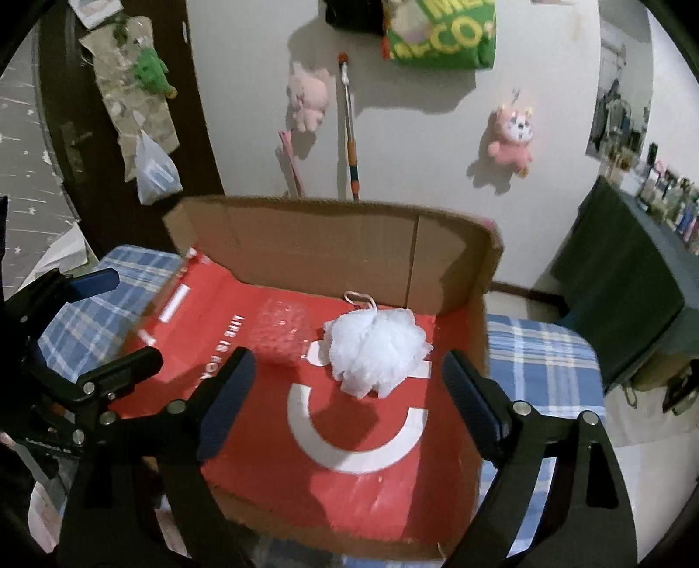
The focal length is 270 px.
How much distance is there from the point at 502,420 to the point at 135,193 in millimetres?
1314

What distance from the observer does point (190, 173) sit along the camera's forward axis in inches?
44.86

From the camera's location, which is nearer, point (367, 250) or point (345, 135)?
point (367, 250)

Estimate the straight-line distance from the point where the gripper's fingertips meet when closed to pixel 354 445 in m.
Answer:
0.14

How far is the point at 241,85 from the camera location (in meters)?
0.93

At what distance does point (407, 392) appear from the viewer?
0.811ft

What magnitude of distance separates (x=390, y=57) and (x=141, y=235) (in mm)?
1198

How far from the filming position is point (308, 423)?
0.23m

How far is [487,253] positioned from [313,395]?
21.3 cm

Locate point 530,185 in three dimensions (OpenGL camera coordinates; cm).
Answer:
(71.8, 36.2, -83.2)

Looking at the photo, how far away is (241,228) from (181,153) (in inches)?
45.80

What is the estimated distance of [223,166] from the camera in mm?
1294

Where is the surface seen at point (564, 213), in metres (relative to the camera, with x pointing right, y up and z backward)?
(0.904, 0.273, -0.828)

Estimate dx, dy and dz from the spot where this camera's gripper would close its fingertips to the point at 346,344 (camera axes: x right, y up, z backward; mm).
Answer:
(-2, -20, -99)

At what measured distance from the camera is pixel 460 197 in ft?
3.28

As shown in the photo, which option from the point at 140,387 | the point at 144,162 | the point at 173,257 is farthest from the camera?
the point at 144,162

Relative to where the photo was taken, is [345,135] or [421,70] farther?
[345,135]

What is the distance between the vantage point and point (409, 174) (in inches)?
39.95

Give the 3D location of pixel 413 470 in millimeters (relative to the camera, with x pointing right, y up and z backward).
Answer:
(59, -170, -190)

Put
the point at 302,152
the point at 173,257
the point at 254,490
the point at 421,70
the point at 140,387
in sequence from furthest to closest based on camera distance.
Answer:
the point at 302,152 → the point at 421,70 → the point at 173,257 → the point at 140,387 → the point at 254,490

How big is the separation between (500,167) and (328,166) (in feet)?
2.37

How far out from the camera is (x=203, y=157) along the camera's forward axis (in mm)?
1188

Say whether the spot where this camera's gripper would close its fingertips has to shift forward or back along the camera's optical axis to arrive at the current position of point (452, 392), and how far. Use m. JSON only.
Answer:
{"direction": "back", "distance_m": 0.031}

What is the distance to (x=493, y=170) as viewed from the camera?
86.3cm

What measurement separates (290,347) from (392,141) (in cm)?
93.9

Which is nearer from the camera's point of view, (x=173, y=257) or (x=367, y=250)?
(x=367, y=250)

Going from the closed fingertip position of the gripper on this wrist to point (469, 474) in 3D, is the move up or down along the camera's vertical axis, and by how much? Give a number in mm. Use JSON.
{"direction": "down", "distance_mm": 104}
